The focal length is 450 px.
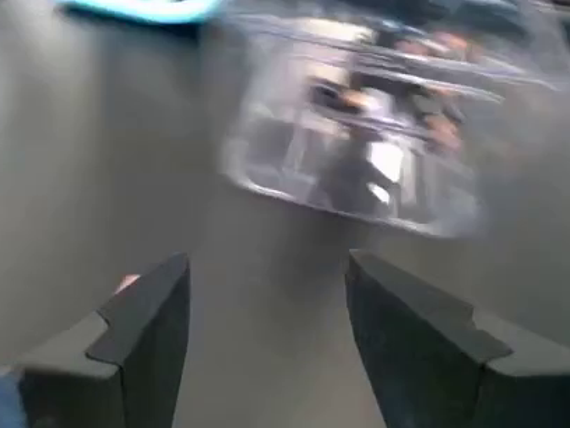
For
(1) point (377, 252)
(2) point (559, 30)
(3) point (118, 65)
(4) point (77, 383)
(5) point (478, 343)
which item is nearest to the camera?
(4) point (77, 383)

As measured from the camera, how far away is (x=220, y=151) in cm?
29.3

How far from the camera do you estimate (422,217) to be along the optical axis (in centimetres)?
27.8

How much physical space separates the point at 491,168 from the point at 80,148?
27.0 cm

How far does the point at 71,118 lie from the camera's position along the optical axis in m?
0.296

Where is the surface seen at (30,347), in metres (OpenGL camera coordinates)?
(-0.115, -0.060, -0.190)

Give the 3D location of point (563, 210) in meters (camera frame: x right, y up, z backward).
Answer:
(0.168, 0.003, -0.298)

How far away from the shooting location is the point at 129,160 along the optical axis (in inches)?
10.86

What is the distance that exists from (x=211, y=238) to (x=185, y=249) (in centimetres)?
1.6

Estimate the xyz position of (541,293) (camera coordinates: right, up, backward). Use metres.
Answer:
(0.131, -0.041, -0.253)

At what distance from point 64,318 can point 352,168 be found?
187mm

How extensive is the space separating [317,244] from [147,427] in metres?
0.189

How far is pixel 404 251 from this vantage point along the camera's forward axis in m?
0.259

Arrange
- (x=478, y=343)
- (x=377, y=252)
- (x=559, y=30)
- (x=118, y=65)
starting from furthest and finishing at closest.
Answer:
(x=559, y=30), (x=118, y=65), (x=377, y=252), (x=478, y=343)

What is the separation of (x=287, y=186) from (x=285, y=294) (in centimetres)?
7.5

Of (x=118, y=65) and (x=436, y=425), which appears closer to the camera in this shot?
(x=436, y=425)

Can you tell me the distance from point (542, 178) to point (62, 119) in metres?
0.325

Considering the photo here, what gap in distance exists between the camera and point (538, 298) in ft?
0.823

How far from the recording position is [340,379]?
0.205 m

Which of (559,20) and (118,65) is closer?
(118,65)

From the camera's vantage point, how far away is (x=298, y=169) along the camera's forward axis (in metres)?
0.286

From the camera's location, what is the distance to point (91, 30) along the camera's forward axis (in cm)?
37.8

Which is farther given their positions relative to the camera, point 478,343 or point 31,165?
point 31,165
